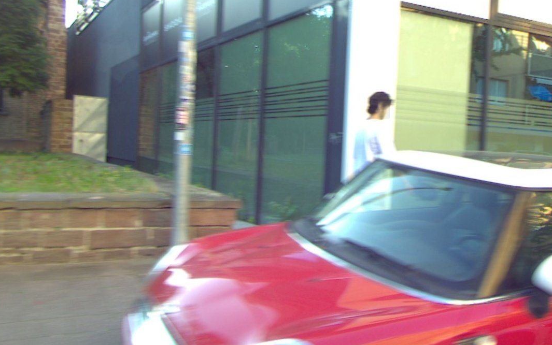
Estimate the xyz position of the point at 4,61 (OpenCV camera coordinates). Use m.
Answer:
(-6.64, -2.62, 12.75)

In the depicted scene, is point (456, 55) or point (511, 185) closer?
point (511, 185)

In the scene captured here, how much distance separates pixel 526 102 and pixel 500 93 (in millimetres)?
1535

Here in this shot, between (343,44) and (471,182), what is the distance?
3.42 meters

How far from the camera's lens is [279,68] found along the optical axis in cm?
1883

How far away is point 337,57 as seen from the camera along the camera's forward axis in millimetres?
5707

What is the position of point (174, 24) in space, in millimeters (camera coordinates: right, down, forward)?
(-937, -1330, 4761)

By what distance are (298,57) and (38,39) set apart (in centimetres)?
820

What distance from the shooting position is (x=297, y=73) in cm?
1728

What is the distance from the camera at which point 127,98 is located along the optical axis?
14667 mm

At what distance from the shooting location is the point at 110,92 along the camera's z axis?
653 inches

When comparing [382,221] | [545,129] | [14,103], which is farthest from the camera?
[545,129]

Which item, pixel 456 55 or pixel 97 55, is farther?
pixel 456 55

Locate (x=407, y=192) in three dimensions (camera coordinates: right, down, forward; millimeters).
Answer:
(668, 95, 2562)

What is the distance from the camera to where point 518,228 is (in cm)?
227

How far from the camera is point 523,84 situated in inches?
1085

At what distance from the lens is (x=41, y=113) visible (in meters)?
18.0

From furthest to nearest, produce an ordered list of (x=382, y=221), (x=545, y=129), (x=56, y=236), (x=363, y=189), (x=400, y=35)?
(x=545, y=129)
(x=400, y=35)
(x=56, y=236)
(x=382, y=221)
(x=363, y=189)

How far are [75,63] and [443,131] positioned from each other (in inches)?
666

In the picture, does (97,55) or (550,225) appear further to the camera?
(97,55)

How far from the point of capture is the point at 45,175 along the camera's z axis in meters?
8.01

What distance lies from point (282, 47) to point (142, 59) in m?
4.61

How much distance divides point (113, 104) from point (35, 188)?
1128 cm
